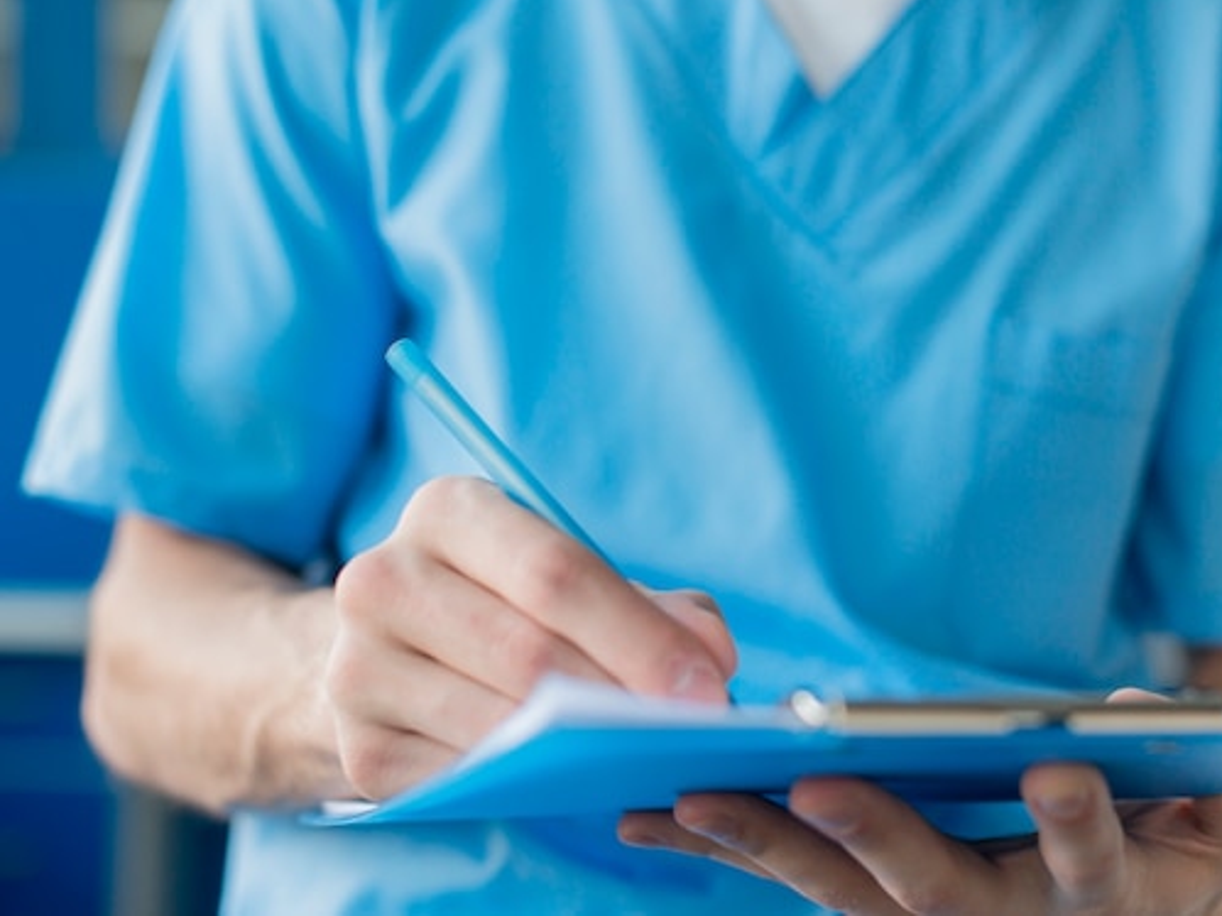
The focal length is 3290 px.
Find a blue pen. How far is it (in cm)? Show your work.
Pixel: (481, 439)
Edges: (393, 346), (608, 564)
Apparent span = √((608 - 393)² + (564 - 346)²) = 306 px
Actual span ≈ 8.6 cm
Depth = focal length × actual span / apparent span = 3290 × 8.6 / 306 = 92.5 cm
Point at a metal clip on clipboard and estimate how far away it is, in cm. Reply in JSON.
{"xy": [1010, 718], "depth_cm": 79.9}
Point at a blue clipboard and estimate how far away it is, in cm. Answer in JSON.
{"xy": [917, 767], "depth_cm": 85.4}
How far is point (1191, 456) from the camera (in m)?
1.294
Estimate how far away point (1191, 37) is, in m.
1.287
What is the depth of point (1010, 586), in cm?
120.3
